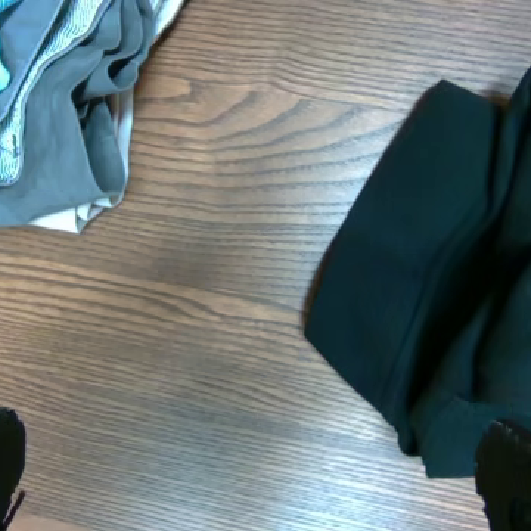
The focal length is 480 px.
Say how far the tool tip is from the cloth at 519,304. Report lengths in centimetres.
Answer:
16.9
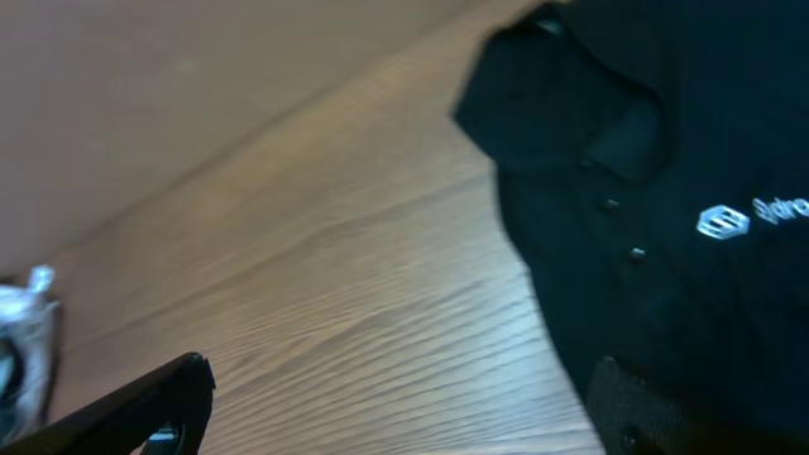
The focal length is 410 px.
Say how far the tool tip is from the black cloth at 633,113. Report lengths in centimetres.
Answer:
28.5
